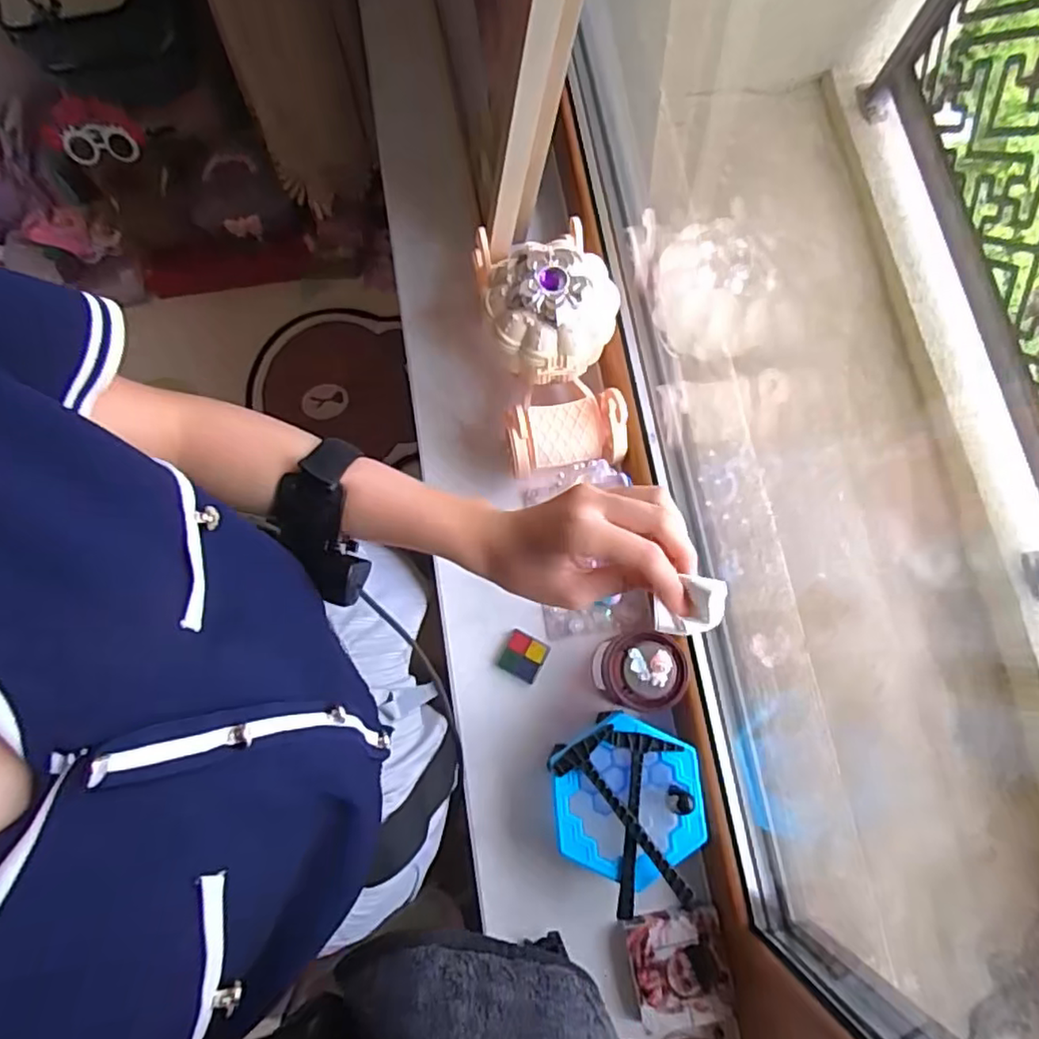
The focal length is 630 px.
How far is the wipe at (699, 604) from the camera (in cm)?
31.2
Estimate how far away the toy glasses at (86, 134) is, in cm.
107.6
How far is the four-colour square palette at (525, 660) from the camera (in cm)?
59.0
